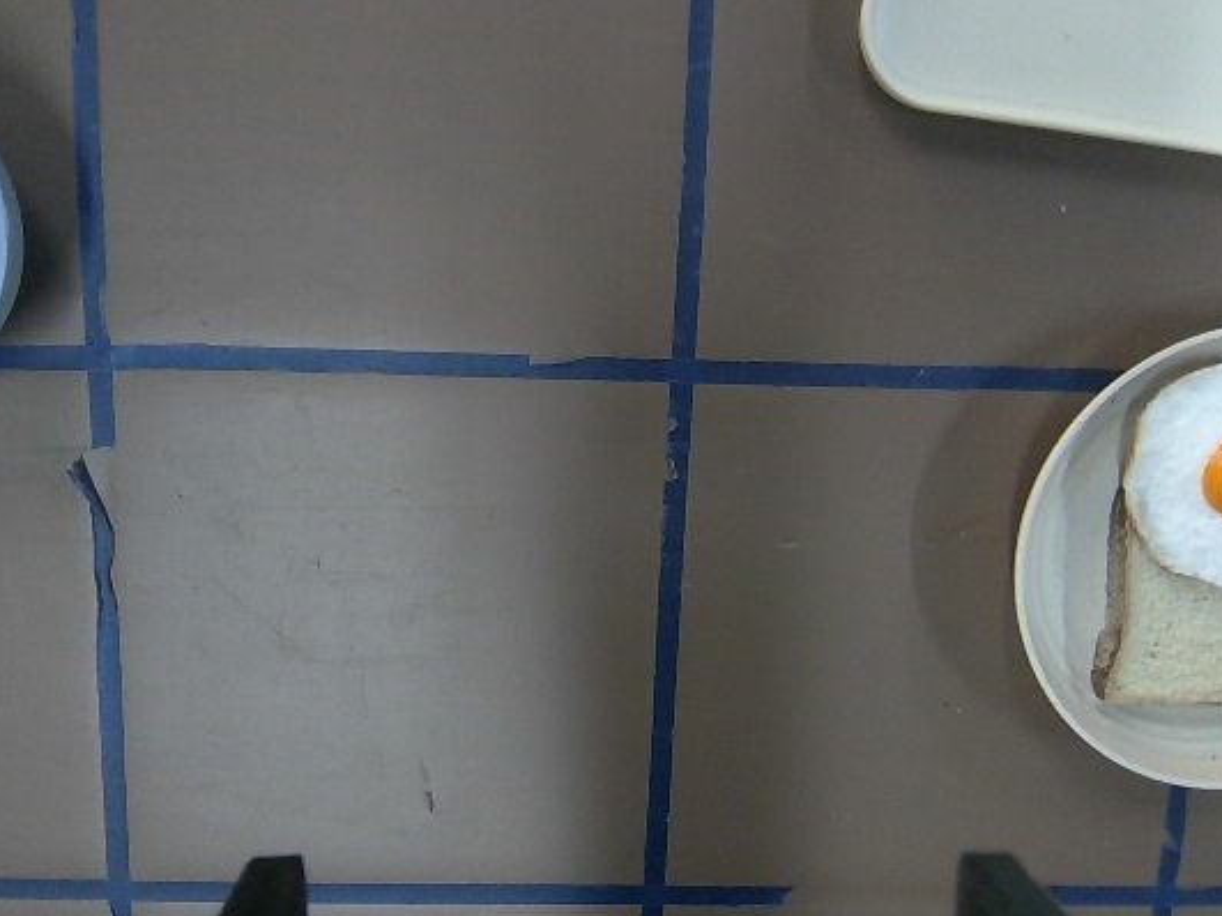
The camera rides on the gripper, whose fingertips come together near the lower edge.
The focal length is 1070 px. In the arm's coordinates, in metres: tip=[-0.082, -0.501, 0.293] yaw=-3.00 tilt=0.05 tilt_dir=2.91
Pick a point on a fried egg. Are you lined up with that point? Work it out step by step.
Fried egg: at (1195, 482)
Going straight down, the gripper lands at: (544, 543)
Error right in the picture: about 0.265 m
Error up in the picture: about 0.023 m
Picture right, in the arm's axes = (cos(yaw), sin(yaw)) = (cos(-3.00), sin(-3.00)) = (-0.990, -0.141)
Picture up, in the arm's axes = (-sin(yaw), cos(yaw)) = (0.141, -0.990)
Move = error right * picture right + error up * picture up = 0.265 * (-0.990, -0.141) + 0.023 * (0.141, -0.990) = (-0.259, -0.060) m
Target = tip + move = (-0.082, -0.501) + (-0.259, -0.060) = (-0.341, -0.561) m
Distance to move = sqrt((-0.259)^2 + (-0.060)^2) = 0.266 m
Lined up (within 0.02 m)? 0.266 >= 0.02, so no
